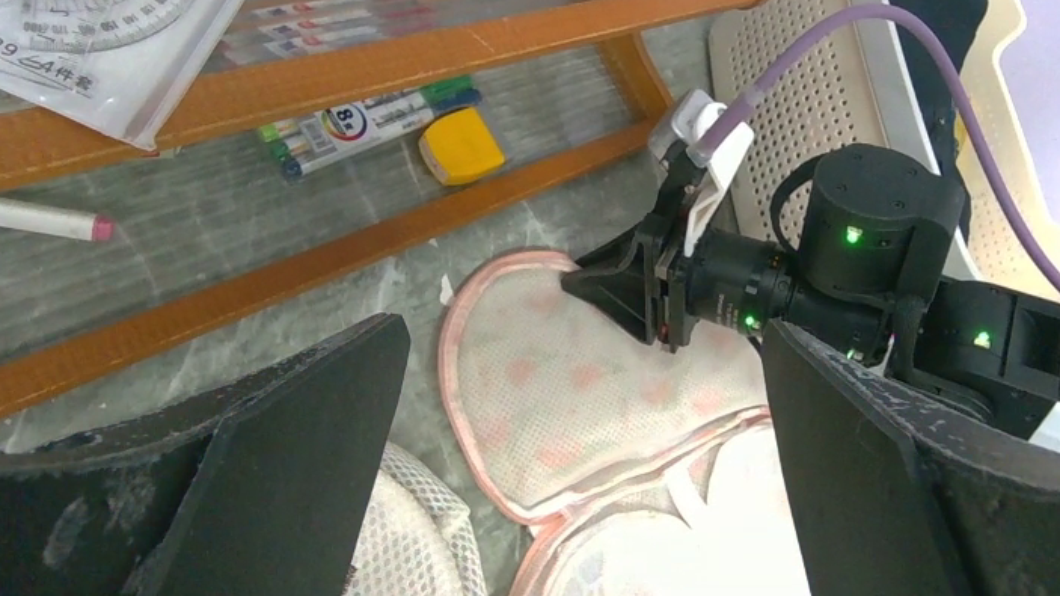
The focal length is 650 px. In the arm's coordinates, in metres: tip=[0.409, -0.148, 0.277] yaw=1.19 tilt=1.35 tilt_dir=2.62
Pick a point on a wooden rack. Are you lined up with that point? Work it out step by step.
Wooden rack: pixel (30, 147)
Spot straight below the gripper: (335, 451)
Error right in the image ≈ -0.130 m
Error up in the image ≈ 0.059 m
Image right, in the arm's axes = (cos(yaw), sin(yaw)) = (cos(1.19), sin(1.19)) = (0.372, 0.928)
Image up, in the arm's axes = (-sin(yaw), cos(yaw)) = (-0.928, 0.372)
Move = error right × image right + error up × image up = -0.130 × (0.372, 0.928) + 0.059 × (-0.928, 0.372) = (-0.103, -0.099) m
New position = tip + move = (0.409, -0.148) + (-0.103, -0.099) = (0.306, -0.247) m
Length of the move = √((-0.103)² + (-0.099)²) = 0.143 m
Lined up (within 0.02 m)? 0.143 ≥ 0.02, so no
